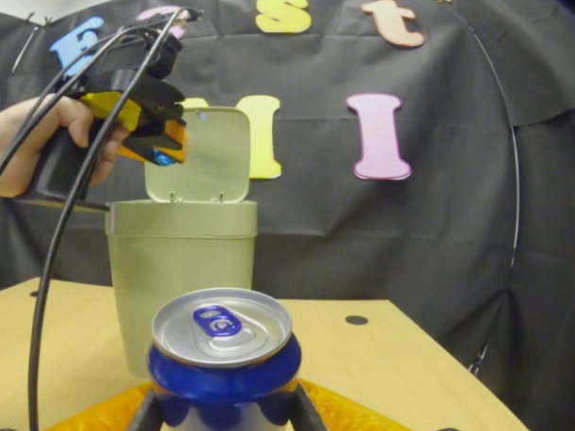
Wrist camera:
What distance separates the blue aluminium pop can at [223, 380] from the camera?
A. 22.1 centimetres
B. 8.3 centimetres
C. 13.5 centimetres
B
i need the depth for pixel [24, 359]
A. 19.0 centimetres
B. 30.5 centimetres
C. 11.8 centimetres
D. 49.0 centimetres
B
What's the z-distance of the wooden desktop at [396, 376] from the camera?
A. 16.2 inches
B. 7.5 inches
A
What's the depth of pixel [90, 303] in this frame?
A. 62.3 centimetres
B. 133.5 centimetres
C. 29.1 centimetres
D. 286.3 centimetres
A
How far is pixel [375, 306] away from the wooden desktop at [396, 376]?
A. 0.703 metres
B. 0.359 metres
B
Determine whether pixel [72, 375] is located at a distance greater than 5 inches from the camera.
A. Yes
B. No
A
